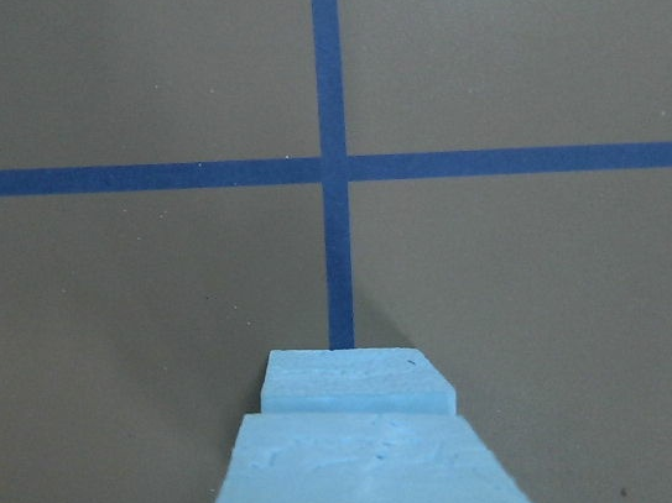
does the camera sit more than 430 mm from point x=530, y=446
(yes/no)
No.

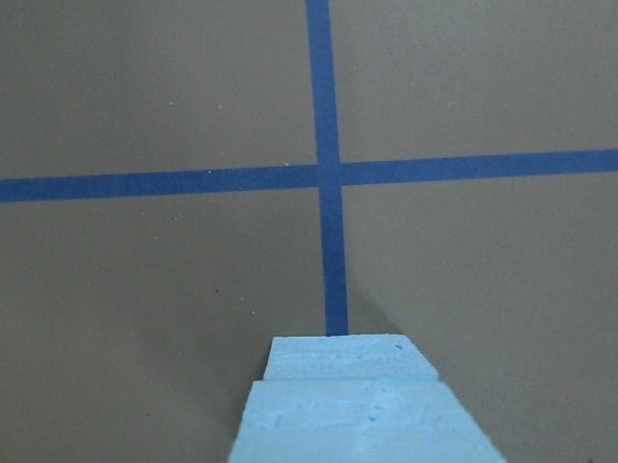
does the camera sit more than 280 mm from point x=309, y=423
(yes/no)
No.

